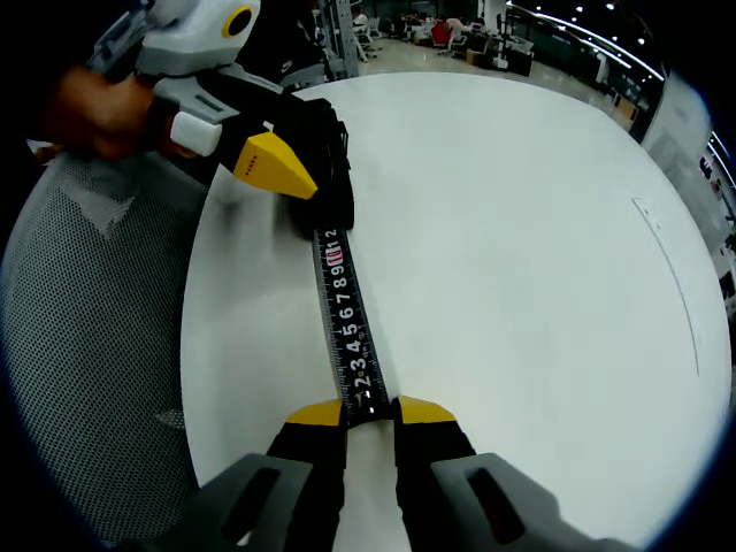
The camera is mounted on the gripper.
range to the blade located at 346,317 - 5.4 in
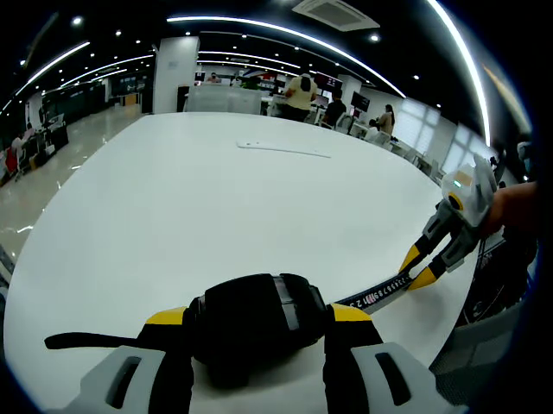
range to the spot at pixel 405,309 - 6.8 in
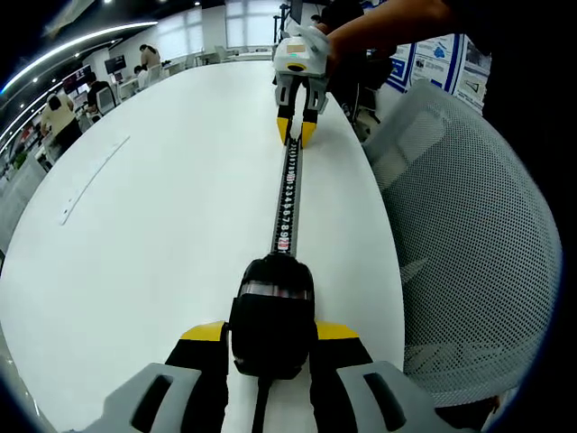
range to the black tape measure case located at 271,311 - 3.6 in
